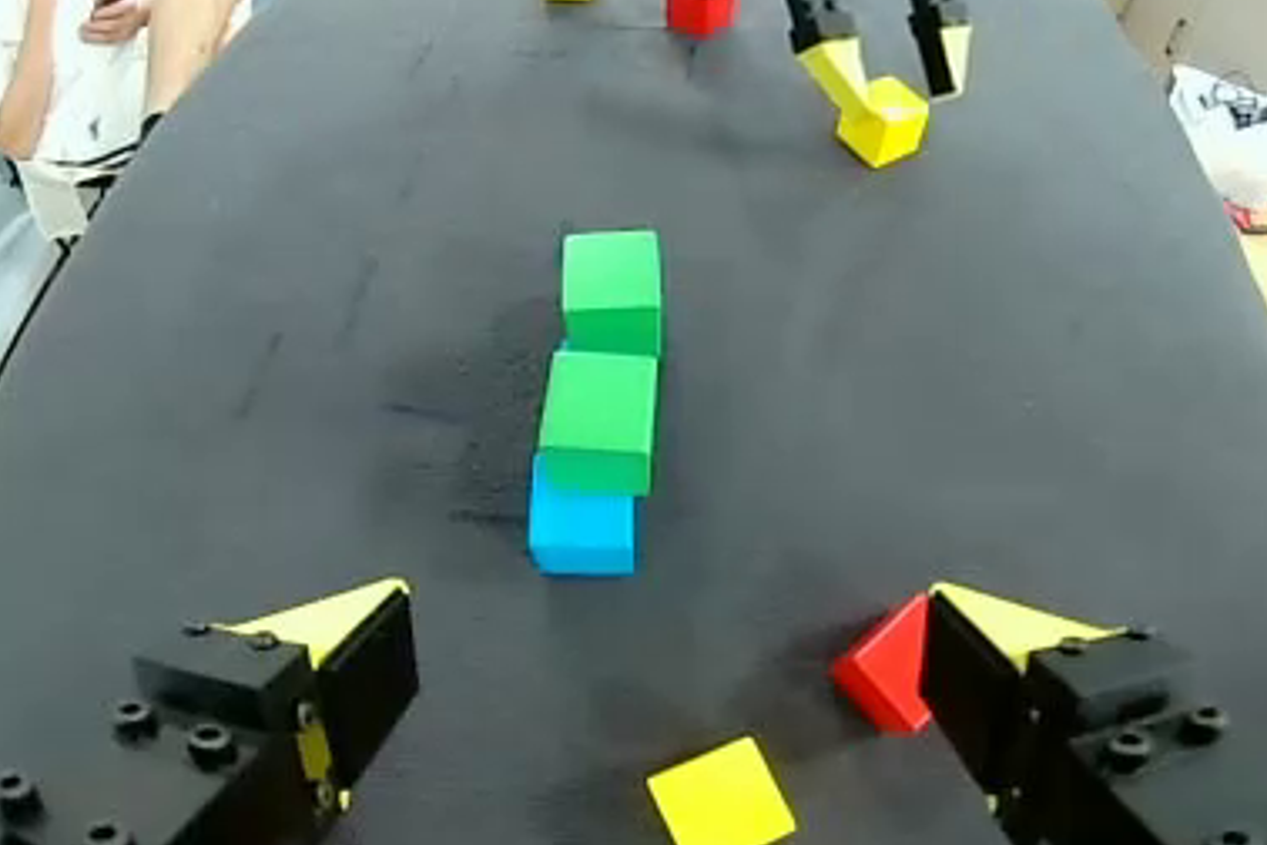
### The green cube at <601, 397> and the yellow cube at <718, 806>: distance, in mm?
118

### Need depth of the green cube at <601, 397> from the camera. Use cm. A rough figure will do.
19

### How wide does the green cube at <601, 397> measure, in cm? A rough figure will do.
3

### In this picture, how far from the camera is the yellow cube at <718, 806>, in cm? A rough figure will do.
16

